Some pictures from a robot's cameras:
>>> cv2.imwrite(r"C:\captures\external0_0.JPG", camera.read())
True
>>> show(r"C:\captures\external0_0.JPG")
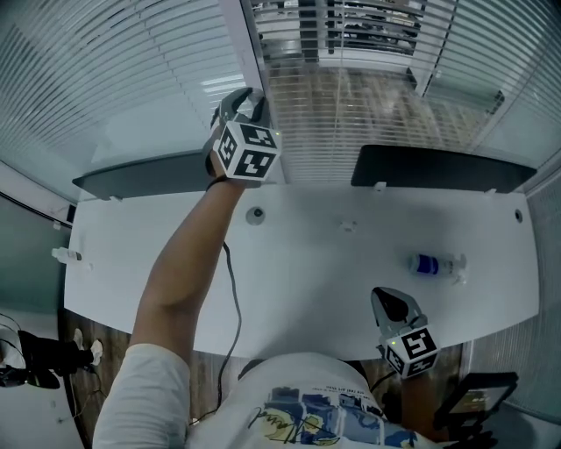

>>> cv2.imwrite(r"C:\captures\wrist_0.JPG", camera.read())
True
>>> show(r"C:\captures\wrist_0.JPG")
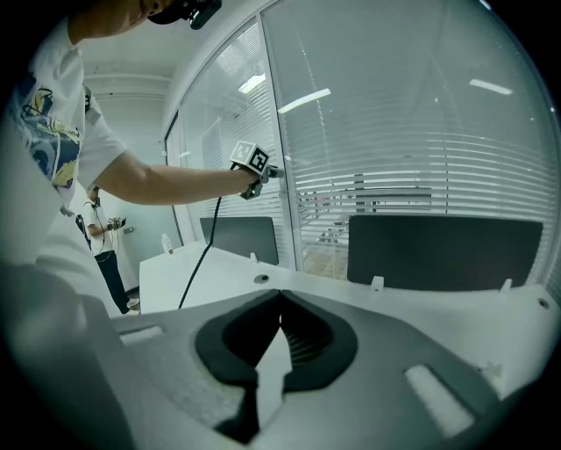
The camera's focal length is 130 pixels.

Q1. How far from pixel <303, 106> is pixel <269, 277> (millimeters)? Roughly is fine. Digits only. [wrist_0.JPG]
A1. 696

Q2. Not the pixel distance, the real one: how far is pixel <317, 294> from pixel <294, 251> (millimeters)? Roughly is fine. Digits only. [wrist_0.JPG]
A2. 200

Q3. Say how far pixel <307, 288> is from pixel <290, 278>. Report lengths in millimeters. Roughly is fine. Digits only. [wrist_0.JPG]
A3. 95

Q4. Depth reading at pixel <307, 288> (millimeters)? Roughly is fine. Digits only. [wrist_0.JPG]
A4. 448

